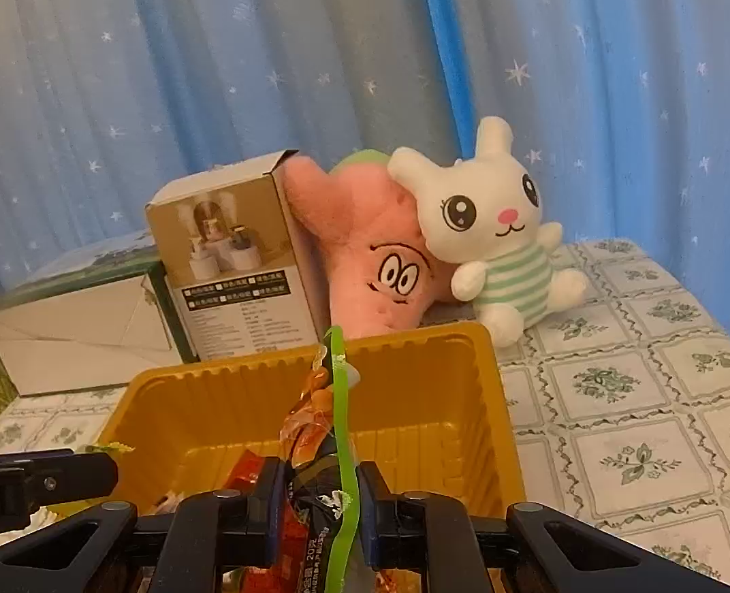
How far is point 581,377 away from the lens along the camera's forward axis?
0.375 metres

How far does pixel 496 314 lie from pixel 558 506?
0.598 ft

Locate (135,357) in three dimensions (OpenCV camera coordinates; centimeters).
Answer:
(-24.0, 6.1, 49.5)

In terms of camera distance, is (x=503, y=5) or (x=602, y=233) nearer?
(x=503, y=5)

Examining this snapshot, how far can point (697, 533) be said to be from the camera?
0.225 metres

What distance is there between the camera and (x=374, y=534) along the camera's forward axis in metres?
0.089

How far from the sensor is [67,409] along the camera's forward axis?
492mm

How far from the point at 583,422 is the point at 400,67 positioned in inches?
17.21

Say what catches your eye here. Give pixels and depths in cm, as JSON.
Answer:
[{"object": "green-patterned tablecloth", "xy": [660, 425], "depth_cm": 30.7}, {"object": "white plush rabbit", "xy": [490, 226], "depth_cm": 40.9}, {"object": "pink plush toy", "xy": [375, 260], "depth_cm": 46.2}, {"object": "brown printed cardboard box", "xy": [231, 267], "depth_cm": 46.8}]

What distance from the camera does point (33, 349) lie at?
0.504 m

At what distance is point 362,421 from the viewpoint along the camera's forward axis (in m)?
0.360

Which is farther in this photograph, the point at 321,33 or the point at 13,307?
the point at 321,33

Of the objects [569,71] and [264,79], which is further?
[264,79]

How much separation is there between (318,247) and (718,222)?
1.806 ft

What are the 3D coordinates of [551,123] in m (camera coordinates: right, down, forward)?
(0.223, -0.208, 0.555)

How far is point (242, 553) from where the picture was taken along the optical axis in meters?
0.083

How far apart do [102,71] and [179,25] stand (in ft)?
0.513

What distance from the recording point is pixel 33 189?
934mm
